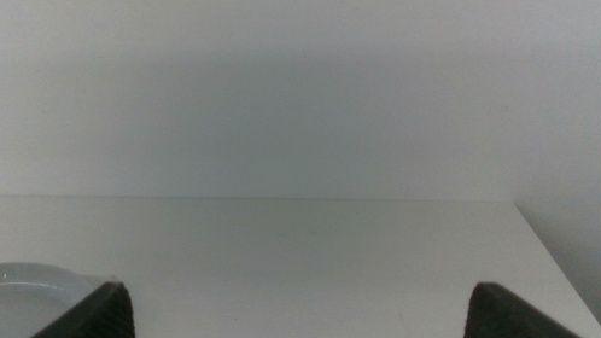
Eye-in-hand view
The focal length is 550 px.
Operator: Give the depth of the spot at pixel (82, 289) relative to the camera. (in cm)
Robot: It's roughly 46.6 centimeters from the lens.
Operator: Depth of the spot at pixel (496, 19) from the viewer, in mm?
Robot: Close to 595 millimeters.
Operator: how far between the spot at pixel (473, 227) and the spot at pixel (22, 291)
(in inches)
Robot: They're about 18.1 inches apart.
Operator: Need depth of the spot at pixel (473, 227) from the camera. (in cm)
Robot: The depth is 61.3 centimeters.
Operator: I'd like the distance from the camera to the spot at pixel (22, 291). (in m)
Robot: It's roughly 0.466 meters from the lens.
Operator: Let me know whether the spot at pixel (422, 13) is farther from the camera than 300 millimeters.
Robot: yes
